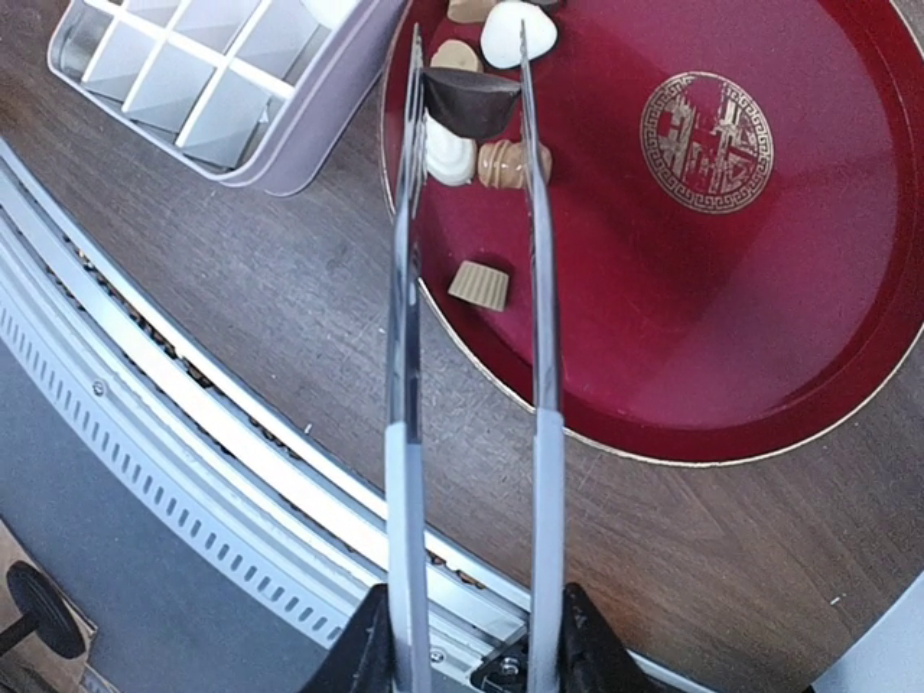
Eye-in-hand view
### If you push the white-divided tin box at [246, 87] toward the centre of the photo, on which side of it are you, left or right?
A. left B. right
A

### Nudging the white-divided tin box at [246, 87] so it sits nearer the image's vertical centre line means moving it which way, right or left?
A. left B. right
B

